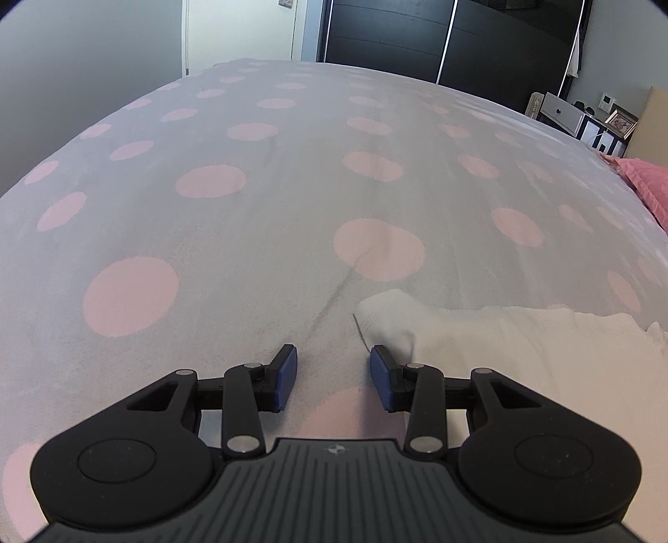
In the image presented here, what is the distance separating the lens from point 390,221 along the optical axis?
10.03 inches

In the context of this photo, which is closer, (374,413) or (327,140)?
(374,413)

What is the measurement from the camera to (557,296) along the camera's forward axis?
0.222 meters

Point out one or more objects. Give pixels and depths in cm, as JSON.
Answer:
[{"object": "dark wardrobe", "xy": [438, 37], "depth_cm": 148.3}, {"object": "white garment", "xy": [522, 355], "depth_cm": 17.1}]

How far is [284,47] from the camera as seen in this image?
164.4 cm

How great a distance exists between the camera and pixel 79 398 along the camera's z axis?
0.386 ft

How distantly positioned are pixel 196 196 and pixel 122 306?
0.414ft

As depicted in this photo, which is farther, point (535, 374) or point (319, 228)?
point (319, 228)

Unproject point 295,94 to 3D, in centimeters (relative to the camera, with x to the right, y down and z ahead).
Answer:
(-7.5, -35.1, 51.1)

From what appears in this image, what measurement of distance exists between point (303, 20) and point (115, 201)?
204.6 centimetres

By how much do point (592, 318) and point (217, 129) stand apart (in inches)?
18.76

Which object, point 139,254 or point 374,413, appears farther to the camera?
point 139,254

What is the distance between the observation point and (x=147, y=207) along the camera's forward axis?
23.3 centimetres

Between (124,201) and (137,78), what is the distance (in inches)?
71.55

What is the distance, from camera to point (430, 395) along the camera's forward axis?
0.273 ft

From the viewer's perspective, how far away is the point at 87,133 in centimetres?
36.4

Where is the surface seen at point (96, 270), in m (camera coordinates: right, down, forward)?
(-0.174, -0.008, 0.179)

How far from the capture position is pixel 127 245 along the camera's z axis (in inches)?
7.85
